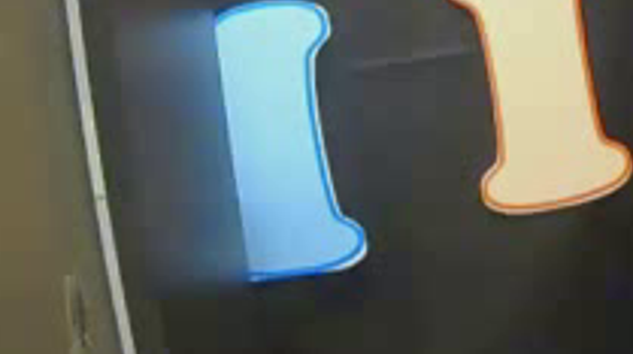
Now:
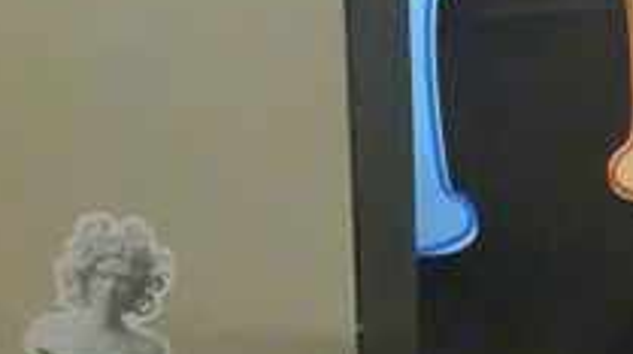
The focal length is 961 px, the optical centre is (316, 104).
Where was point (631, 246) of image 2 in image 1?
[517, 253]
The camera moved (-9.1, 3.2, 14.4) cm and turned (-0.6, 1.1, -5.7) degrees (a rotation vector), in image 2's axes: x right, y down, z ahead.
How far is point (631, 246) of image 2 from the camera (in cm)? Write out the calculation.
Same point in image 1: (517, 253)
Lens distortion: too large to triangulate
Estimated depth: about 69.2 cm
